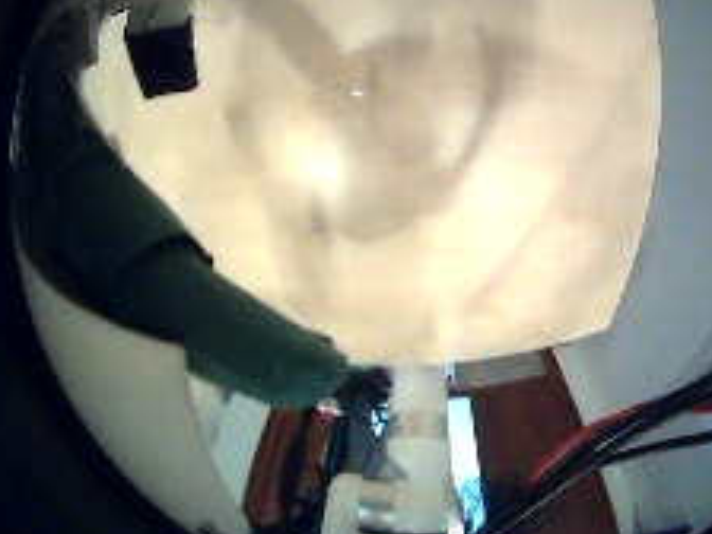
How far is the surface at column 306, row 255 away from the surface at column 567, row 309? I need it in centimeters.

Roughly 38.1 cm in a straight line.

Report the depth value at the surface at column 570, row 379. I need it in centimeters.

It's roughly 115.4 cm from the lens.

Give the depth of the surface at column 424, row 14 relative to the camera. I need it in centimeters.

Roughly 12.1 cm.

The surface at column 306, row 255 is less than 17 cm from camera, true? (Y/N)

N

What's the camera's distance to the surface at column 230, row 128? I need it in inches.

That's 9.9 in.

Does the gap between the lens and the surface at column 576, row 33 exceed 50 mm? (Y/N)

Y

